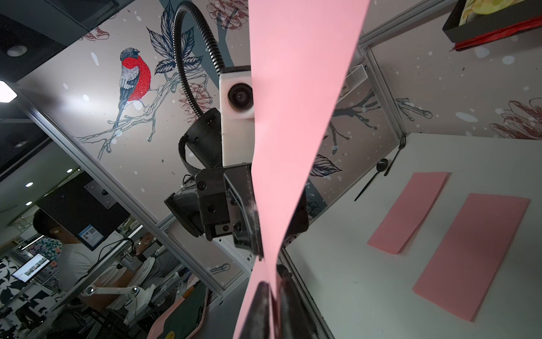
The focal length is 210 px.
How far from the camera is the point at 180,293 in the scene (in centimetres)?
110.8

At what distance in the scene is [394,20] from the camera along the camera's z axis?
668mm

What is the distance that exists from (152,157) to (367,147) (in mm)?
892

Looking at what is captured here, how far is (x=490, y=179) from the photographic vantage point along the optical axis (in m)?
0.553

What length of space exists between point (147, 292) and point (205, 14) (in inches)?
54.80

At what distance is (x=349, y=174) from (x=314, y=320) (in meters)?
0.595

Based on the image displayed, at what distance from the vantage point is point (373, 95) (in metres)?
0.936

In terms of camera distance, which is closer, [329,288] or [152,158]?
[329,288]

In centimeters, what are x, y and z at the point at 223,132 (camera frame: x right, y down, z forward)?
(-4.2, -3.1, 19.1)

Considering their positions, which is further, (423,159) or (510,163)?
(423,159)

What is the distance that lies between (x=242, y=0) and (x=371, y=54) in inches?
20.91

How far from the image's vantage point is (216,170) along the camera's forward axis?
0.622ft

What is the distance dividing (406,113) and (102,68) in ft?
3.751

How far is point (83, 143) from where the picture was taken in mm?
696

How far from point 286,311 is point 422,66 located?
91.5cm

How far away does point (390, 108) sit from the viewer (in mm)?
935

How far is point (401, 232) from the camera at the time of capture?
0.595 metres

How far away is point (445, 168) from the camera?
0.668 metres

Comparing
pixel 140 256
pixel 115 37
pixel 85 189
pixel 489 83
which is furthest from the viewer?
pixel 140 256

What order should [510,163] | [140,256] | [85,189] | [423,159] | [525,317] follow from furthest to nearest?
[140,256] → [85,189] → [423,159] → [510,163] → [525,317]

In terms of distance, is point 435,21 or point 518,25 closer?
point 518,25

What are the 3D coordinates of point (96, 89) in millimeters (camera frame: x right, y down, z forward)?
(-558, -239, 683)

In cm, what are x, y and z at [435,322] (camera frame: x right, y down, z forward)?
(31.8, 27.6, 41.4)
